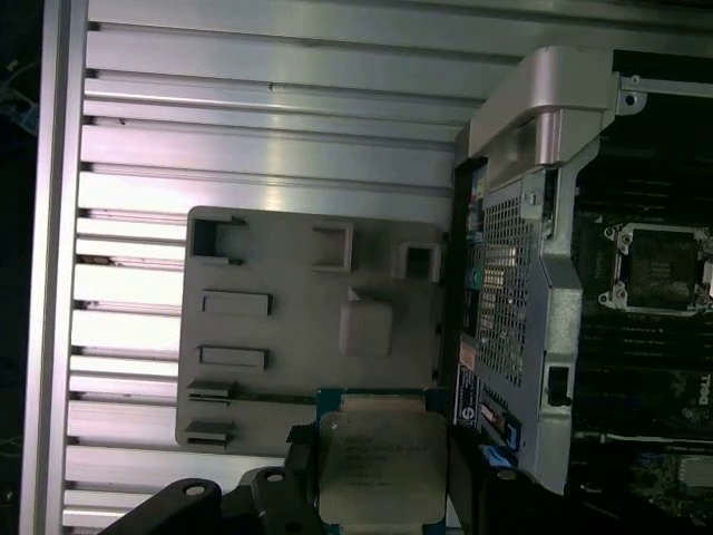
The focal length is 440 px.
### At what distance from the camera does the cpu at (381, 469) appear (inches)? Reply in plain English.
In this image, the depth of the cpu at (381, 469) is roughly 5.6 inches.

### Calculate the distance from the cpu at (381, 469) to the point at (557, 198). [inches] Reply in plain English.
Measured point to point, the cpu at (381, 469) and the point at (557, 198) are 6.6 inches apart.

### Depth reading at the point at (648, 302) (inches)? Reply in plain English.
The camera is separated from the point at (648, 302) by 14.6 inches.

### i need the depth for the point at (557, 198)
[inches] Reply in plain English.
Relative to the camera, the point at (557, 198) sits at a depth of 9.1 inches.

### Tell me the distance between the point at (61, 430) and the point at (114, 243). [inches] Reply in plain English.
The estimated distance from the point at (114, 243) to the point at (61, 430) is 6.7 inches.

